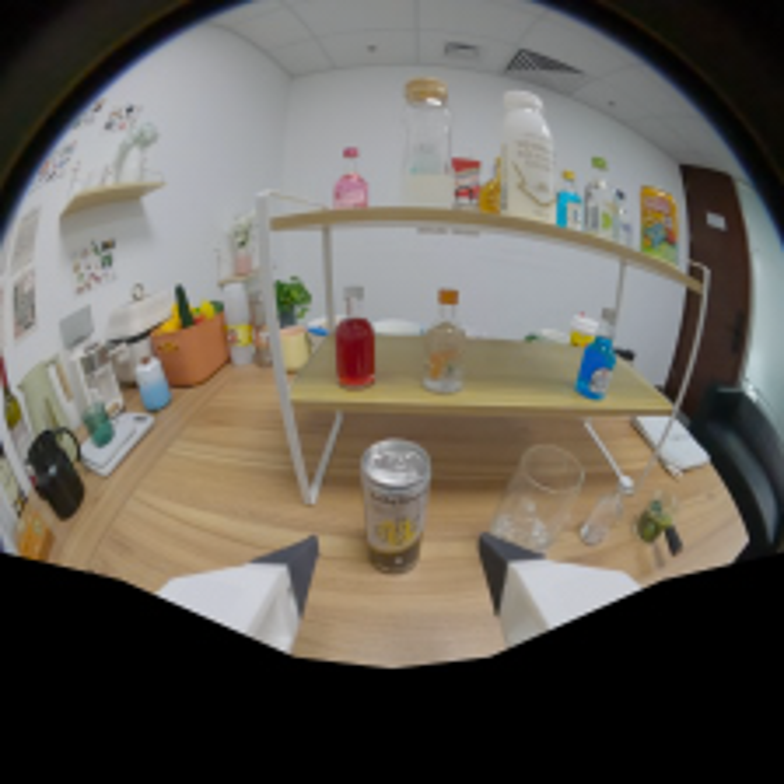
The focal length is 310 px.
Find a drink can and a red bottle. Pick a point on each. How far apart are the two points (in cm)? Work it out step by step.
Drink can: at (397, 505), depth ≈ 21.7 cm
Red bottle: at (355, 341), depth ≈ 27.7 cm
Offset across the image ≈ 13.7 cm
Depth offset = 27.7 - 21.7 = 6.0 cm
Straight-line distance = sqrt(offset across the image^2 + depth offset^2) = sqrt(13.7^2 + 6.0^2) = 15.0 cm
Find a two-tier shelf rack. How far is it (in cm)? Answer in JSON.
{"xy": [509, 372], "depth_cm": 34.1}
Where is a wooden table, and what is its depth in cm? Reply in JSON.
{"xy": [229, 498], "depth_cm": 36.1}
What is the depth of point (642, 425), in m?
0.469
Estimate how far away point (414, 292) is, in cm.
200.6
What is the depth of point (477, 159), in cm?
148.0
